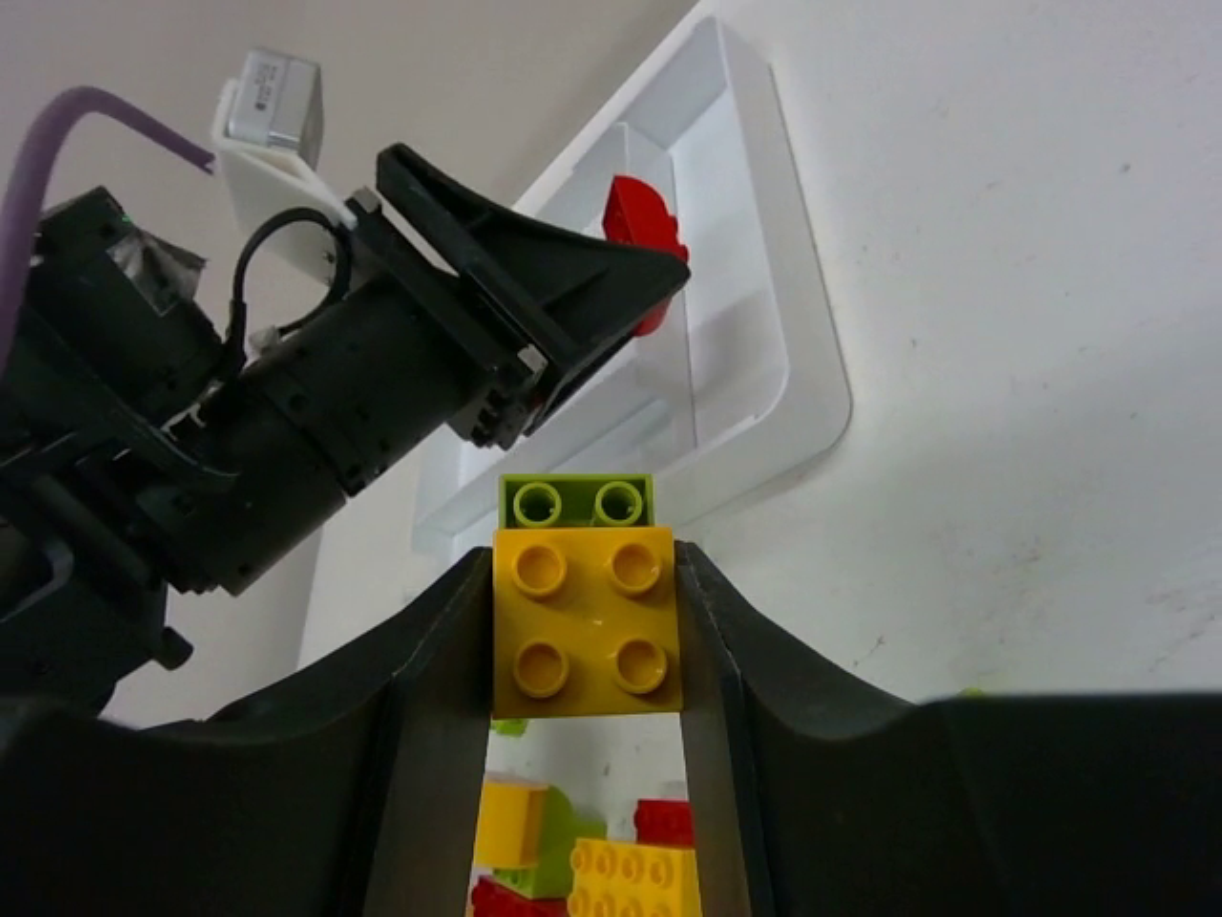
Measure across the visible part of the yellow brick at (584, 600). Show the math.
True span ~ 3.2 cm
Endpoints: (582, 527), (588, 714)
Span in pixels = sqrt((588 - 582)**2 + (714 - 527)**2) = 187 px
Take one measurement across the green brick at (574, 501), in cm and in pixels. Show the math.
True span ~ 3.0 cm
Endpoints: (501, 501), (652, 501)
Span in pixels = 652 - 501 = 151 px
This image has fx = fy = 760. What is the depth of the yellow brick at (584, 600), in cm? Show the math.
Distance = focal length * true span / span in pixels = 760 * 3.2 / 187 = 13.0 cm
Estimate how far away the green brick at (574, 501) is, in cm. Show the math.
Distance = focal length * true span / span in pixels = 760 * 3.0 / 151 = 15.1 cm
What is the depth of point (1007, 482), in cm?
25.1
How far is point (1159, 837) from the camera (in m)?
0.030
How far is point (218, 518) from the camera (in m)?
0.224
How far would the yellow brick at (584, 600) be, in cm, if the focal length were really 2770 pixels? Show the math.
Distance = focal length * true span / span in pixels = 2770 * 3.2 / 187 = 47.4 cm
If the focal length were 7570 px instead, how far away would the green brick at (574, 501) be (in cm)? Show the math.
Distance = focal length * true span / span in pixels = 7570 * 3.0 / 151 = 150.4 cm
